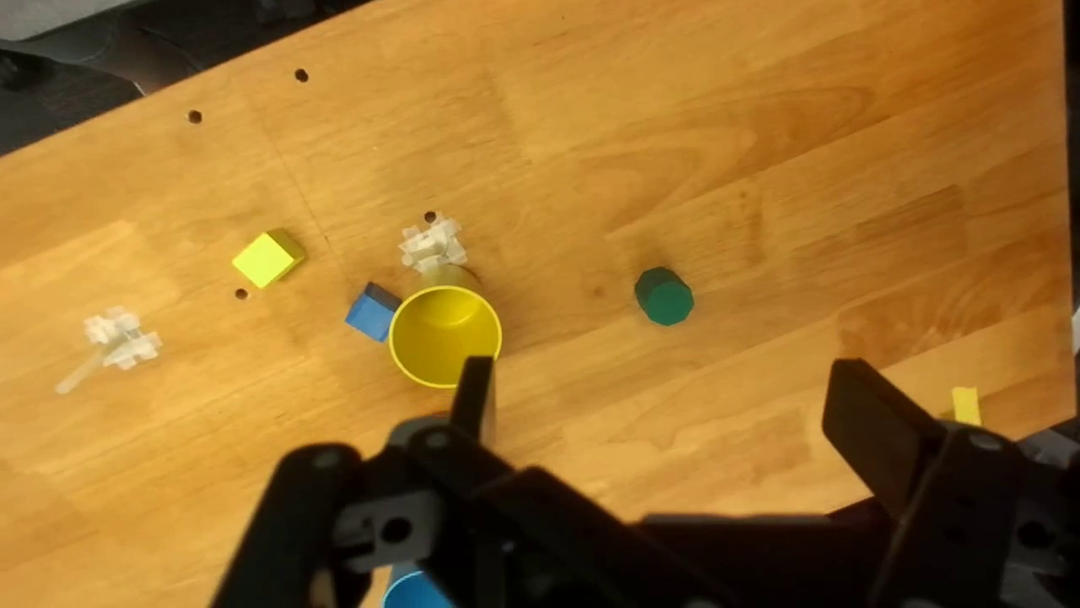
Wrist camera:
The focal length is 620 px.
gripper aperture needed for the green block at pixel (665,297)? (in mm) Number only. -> 52
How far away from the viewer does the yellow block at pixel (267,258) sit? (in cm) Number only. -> 44.9
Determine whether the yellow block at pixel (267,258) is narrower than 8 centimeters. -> Yes
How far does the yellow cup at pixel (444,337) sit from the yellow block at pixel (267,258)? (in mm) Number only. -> 143
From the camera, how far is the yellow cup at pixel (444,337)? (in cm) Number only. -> 49.8
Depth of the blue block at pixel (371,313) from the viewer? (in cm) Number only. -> 47.4
